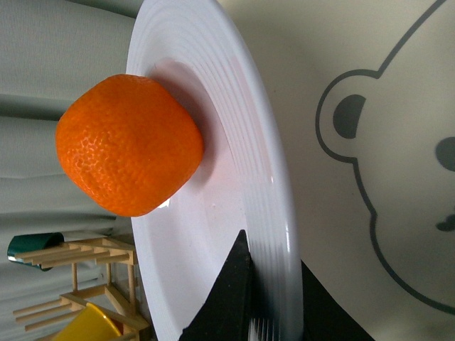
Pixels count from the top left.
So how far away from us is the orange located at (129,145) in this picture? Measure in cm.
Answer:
12.3 cm
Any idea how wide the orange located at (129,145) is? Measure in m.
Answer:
0.063 m
